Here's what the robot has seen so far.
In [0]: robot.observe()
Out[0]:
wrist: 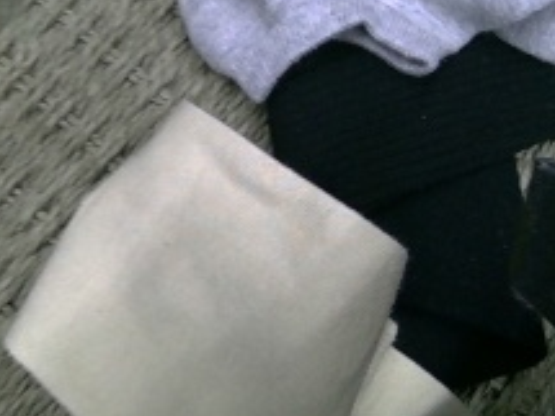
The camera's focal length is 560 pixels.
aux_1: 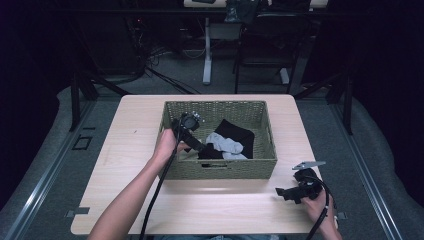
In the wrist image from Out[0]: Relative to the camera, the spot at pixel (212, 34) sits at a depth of 164 mm.
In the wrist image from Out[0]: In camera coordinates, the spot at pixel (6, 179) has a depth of 168 mm.
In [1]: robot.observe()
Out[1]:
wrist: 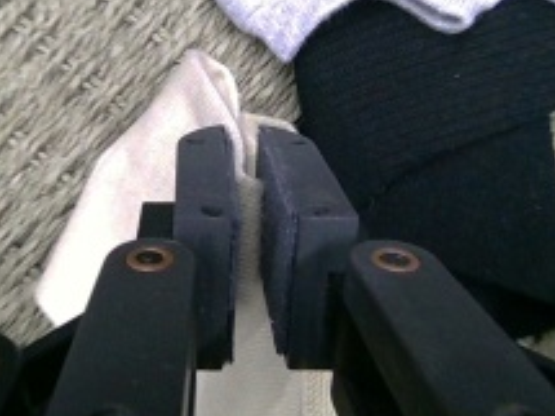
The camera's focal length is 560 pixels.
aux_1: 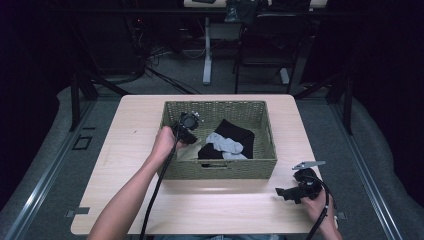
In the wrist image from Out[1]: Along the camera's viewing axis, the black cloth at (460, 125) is 157 mm out.
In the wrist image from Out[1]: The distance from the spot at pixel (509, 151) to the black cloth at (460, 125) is 16 mm.
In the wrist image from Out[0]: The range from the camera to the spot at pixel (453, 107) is 162 mm.
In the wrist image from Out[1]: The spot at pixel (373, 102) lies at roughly 157 mm from the camera.
